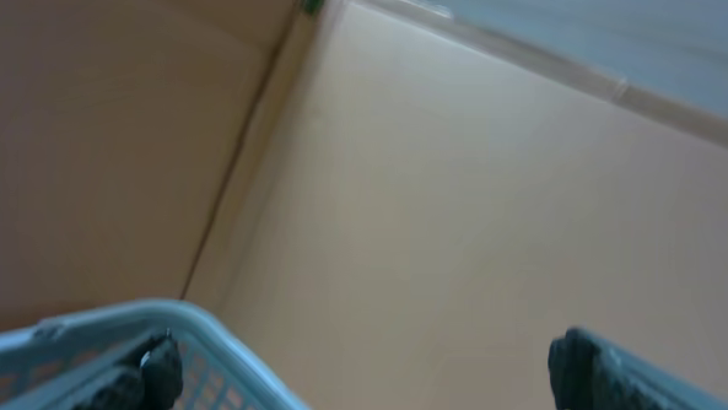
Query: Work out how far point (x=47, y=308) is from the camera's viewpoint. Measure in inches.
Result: 22.6 inches
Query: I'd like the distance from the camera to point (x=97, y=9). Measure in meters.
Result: 0.479 meters
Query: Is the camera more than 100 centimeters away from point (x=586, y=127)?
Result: no
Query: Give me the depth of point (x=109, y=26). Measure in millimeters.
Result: 495 millimeters
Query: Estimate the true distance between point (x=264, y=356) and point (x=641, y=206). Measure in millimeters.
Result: 717 millimeters
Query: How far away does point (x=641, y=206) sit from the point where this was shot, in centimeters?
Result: 52.6 centimeters
